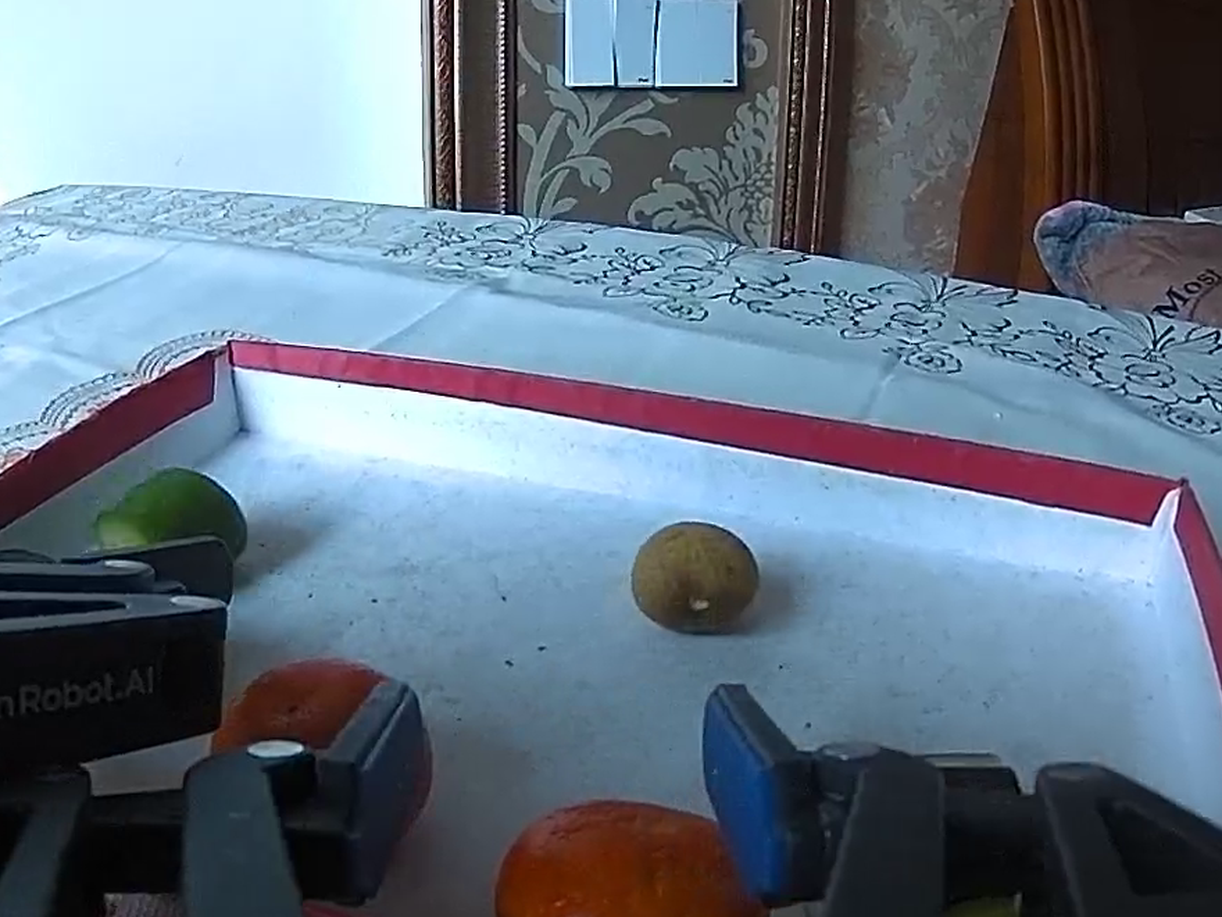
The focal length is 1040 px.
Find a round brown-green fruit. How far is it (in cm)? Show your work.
Position in the image: (696, 578)
Endpoints: (638, 554), (750, 602)
Span in the image = √((750 - 638)² + (602 - 554)²) = 122 px
True span ≈ 3.1 cm
Distance from the camera = focal length × true span / span in the image = 1040 × 3.1 / 122 = 26.4 cm
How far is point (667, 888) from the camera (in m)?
0.149
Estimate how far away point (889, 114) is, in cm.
109.5
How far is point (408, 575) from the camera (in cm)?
28.5
